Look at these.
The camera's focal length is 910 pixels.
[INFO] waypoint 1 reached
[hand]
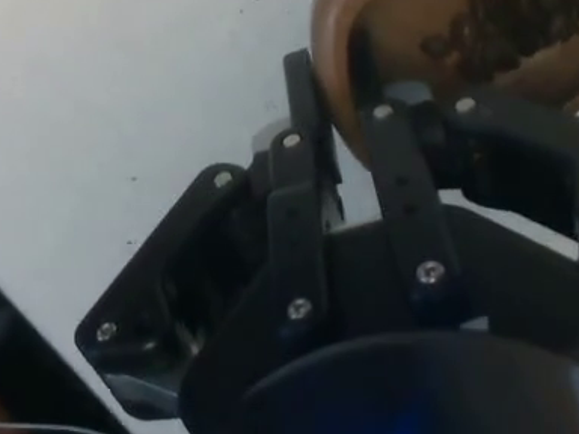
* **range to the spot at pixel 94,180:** 56.5 cm
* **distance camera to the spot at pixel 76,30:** 48.6 cm
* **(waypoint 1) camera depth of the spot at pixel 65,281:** 65.0 cm
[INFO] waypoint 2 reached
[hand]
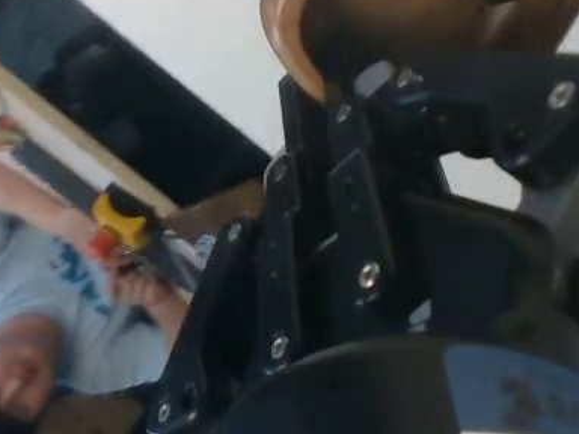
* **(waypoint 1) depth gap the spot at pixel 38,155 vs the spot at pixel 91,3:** 9.4 cm
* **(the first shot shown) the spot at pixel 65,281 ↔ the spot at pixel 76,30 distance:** 22.4 cm
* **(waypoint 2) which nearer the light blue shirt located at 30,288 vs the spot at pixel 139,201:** the spot at pixel 139,201
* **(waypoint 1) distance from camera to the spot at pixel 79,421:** 89.2 cm
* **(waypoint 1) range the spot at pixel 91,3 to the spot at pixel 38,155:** 13.1 cm
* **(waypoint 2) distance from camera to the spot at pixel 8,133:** 136.1 cm
